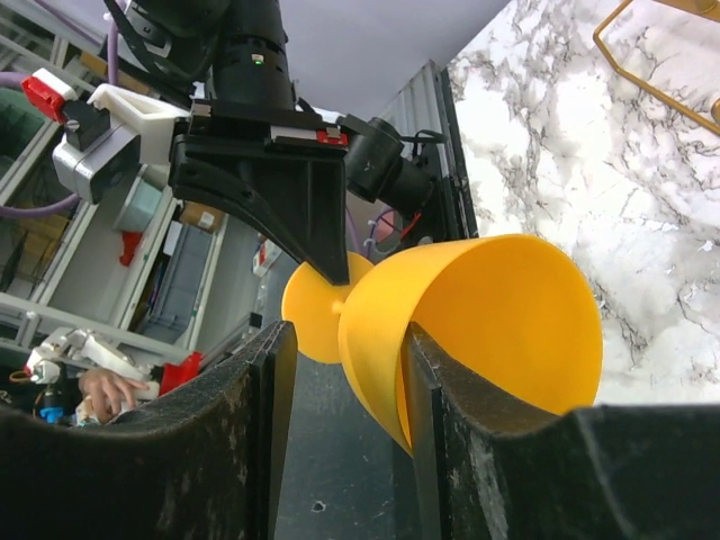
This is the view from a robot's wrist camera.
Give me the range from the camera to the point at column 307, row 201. ~274 mm
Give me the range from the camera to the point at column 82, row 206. ~2019 mm
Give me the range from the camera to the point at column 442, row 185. ~570 mm
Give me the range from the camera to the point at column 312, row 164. ~276 mm
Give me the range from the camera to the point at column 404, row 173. ~547 mm
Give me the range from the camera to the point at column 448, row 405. ~77 mm
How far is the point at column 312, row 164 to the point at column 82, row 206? ~2169 mm
